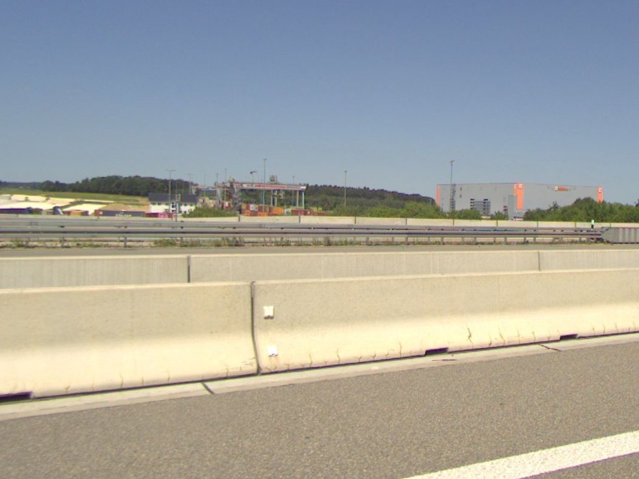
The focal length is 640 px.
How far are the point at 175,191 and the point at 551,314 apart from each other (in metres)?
19.4

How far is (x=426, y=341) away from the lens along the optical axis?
6850 millimetres

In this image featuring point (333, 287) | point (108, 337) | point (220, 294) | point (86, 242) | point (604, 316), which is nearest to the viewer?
point (108, 337)

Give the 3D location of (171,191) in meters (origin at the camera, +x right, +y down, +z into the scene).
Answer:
(-5.65, -1.79, 25.40)

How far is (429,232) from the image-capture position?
29.3 metres

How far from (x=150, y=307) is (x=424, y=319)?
2.91 meters

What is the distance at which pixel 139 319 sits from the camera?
18.9 feet

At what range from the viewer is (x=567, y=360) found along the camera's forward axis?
6.39 meters

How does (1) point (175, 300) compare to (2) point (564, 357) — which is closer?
(1) point (175, 300)

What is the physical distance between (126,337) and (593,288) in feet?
19.0

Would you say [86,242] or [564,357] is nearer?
[564,357]

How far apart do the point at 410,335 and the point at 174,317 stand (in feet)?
8.11

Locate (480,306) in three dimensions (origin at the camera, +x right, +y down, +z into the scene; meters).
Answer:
(1.88, 0.75, 7.33)

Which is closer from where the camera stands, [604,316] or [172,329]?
[172,329]

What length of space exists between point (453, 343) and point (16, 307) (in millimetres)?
4229

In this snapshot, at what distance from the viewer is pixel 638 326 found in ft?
27.0

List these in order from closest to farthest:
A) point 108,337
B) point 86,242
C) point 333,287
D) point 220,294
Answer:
point 108,337 < point 220,294 < point 333,287 < point 86,242

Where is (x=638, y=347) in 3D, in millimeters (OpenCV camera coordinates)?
(3629, 1187, 6997)

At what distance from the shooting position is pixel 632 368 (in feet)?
20.0

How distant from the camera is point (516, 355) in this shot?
667cm

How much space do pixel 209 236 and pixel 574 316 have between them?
1900 cm

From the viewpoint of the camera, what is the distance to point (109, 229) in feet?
76.3

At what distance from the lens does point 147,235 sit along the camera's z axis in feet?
82.6
